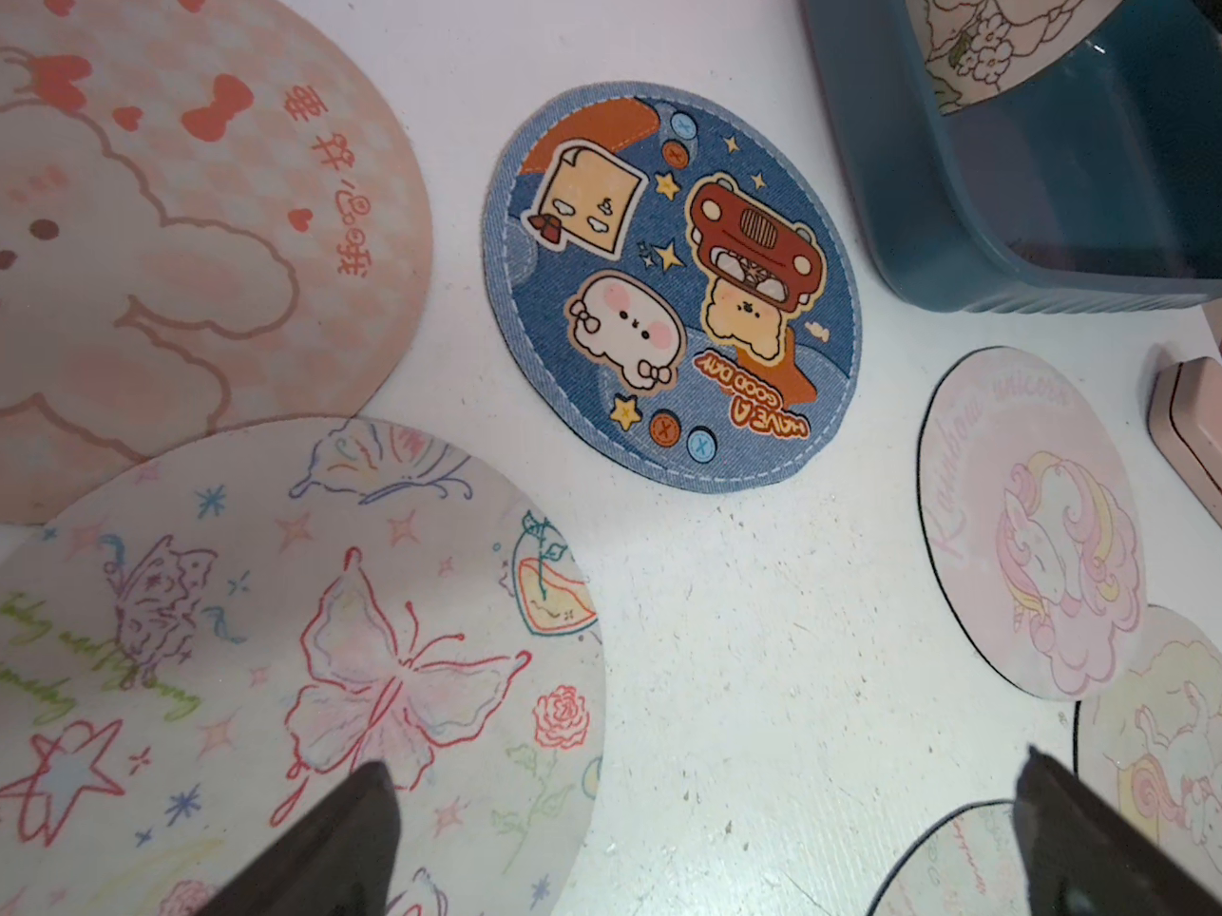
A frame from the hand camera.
Checking: how far is the blue bear coaster at pixel (674, 297) from the butterfly coaster at pixel (307, 602) (inches)? Answer: 6.7 inches
Tell me how wide the blue bear coaster at pixel (674, 297) is. Use inches. Answer: 7.1 inches
Which has the larger distance to the camera, the butterfly coaster at pixel (307, 602) or the blue bear coaster at pixel (674, 297)? Answer: The blue bear coaster
